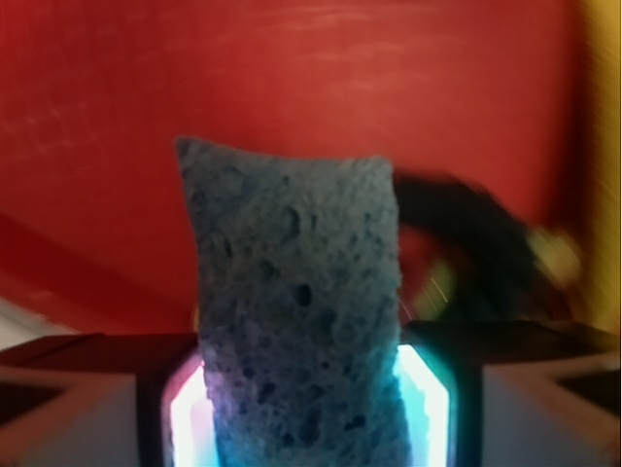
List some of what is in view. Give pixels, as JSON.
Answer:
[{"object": "blue sponge", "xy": [296, 310]}]

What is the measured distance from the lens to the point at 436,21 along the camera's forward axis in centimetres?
8.7

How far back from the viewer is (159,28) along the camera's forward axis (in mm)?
84

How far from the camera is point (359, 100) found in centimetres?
9.5

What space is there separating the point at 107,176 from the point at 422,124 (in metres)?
0.10

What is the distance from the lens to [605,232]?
0.295 ft

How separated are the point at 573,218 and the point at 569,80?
1.73 inches

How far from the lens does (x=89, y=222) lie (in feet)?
0.34

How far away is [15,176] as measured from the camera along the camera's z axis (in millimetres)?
96

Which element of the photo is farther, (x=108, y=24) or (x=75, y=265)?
(x=75, y=265)

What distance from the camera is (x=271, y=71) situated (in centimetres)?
9.1

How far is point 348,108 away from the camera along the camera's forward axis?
96 mm

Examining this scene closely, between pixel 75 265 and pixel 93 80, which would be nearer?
pixel 93 80

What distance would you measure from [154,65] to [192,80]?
0.037 ft

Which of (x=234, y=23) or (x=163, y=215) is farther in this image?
(x=163, y=215)

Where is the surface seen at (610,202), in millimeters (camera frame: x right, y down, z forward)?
(96, -11, 87)

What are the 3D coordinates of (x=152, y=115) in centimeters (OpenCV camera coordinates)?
(-4.2, -3.6, 9.3)

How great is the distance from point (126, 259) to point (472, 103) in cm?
12.5
